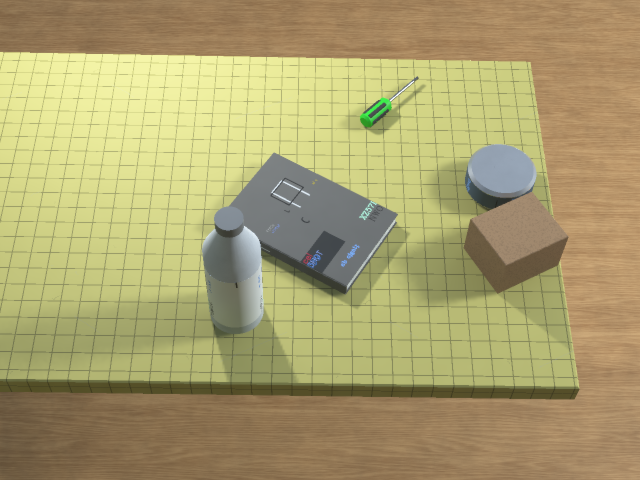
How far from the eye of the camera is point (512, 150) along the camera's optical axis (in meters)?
1.32

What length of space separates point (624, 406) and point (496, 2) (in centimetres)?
105.1

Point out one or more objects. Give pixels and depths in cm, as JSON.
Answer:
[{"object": "bottle", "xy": [233, 273], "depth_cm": 109.9}, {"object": "box", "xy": [515, 242], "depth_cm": 120.9}]

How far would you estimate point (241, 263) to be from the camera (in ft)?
3.60

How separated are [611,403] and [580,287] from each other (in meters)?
0.25

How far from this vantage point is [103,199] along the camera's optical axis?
51.51 inches

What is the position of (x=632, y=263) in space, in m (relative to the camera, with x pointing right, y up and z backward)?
(0.613, -0.046, -2.068)

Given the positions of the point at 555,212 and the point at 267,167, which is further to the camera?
the point at 555,212

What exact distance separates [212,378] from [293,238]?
7.84 inches

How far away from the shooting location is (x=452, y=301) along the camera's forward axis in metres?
1.23

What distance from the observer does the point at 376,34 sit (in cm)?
241.5

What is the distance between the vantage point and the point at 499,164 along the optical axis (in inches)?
51.50

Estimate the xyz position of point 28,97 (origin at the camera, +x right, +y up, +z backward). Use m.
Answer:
(-0.387, 0.189, -1.402)

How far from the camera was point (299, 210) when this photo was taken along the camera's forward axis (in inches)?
50.49

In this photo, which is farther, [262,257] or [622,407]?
[622,407]

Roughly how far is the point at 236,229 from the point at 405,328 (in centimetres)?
25.9

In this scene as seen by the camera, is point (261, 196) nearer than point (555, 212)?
Yes

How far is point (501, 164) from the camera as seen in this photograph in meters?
1.31
